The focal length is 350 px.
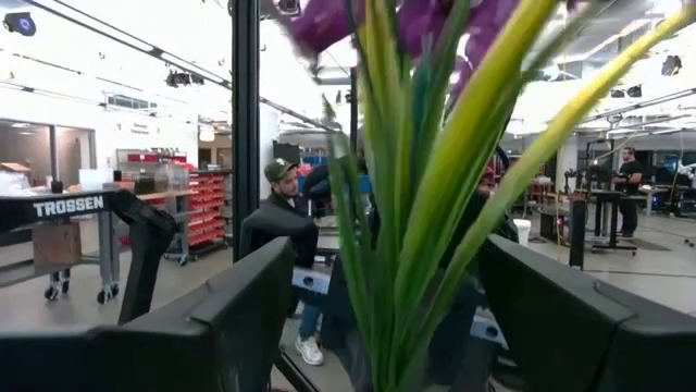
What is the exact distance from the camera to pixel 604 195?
15.575 feet

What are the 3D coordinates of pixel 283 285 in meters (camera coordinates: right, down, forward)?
(-0.017, 0.025, 0.094)

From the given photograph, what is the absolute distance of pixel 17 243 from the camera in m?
3.199

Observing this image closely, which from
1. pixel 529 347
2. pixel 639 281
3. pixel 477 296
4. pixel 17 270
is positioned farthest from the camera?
pixel 639 281

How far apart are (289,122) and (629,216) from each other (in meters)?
4.808

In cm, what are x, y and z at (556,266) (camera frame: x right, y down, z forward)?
(4.8, 1.7, 8.0)

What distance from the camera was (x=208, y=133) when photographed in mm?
5026

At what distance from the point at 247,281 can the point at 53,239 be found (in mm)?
3990

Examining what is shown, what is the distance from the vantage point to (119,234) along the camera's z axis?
134.43 inches

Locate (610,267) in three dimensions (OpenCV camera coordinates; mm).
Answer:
(3107, 872, 4089)

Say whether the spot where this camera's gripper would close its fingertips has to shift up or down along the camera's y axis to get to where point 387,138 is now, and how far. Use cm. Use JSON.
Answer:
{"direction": "up", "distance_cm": 3.4}

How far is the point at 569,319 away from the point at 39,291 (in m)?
4.693

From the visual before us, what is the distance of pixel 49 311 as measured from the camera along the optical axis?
3056 millimetres

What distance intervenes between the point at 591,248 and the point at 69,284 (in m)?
6.349

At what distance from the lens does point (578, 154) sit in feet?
15.654

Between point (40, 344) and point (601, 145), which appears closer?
point (40, 344)

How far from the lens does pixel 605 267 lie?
4.086m

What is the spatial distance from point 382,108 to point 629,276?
492.5cm

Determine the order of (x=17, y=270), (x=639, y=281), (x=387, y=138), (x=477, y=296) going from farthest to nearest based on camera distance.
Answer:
(x=639, y=281) → (x=17, y=270) → (x=477, y=296) → (x=387, y=138)

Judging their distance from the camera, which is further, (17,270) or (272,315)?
(17,270)

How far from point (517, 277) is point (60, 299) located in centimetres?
432.0

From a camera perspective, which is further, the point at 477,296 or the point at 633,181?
the point at 633,181

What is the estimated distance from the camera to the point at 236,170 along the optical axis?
551 mm

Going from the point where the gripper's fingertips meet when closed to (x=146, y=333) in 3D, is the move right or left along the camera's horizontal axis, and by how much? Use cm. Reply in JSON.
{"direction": "left", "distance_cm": 3.6}

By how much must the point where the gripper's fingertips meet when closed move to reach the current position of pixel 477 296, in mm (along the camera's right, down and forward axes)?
(49, 28, 50)

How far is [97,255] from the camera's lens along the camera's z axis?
3.459 m

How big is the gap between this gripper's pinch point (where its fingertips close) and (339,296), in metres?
0.070
